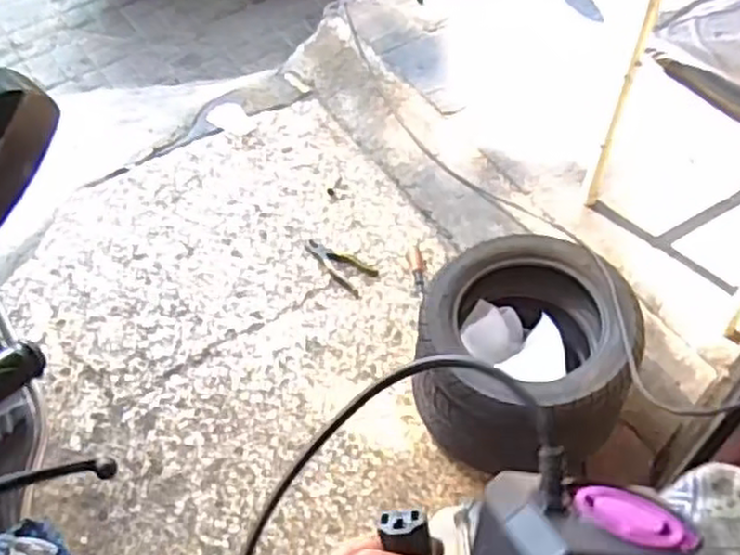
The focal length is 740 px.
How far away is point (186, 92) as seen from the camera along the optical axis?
2.173 metres

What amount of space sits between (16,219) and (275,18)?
1.182 metres

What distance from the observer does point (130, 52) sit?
2.421 meters

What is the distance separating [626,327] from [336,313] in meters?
0.599

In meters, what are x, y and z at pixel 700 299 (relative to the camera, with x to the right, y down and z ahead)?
(0.633, 0.041, 1.476)

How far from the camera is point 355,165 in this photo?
184.9 cm

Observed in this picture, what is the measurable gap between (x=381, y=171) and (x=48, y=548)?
3.692ft

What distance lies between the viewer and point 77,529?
1346 mm

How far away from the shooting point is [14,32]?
2.439 metres

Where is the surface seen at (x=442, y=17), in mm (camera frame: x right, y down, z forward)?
(192, -704, 2003)

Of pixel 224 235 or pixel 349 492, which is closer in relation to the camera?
pixel 349 492

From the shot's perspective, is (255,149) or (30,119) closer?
(30,119)

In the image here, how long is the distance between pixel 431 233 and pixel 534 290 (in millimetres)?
407

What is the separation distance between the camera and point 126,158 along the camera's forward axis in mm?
1884

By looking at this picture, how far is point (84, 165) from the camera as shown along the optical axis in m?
1.850

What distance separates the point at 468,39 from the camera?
6.325 ft

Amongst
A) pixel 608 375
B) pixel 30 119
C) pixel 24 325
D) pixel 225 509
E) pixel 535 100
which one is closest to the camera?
pixel 30 119

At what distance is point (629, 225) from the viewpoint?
5.255ft

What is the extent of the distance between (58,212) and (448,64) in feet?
3.422

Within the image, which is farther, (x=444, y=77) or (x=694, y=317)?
(x=444, y=77)

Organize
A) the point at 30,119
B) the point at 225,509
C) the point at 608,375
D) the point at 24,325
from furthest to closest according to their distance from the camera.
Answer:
the point at 24,325 → the point at 225,509 → the point at 608,375 → the point at 30,119

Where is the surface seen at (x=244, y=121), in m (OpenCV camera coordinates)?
(-0.338, -0.420, 1.960)

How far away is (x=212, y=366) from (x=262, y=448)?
21.8cm
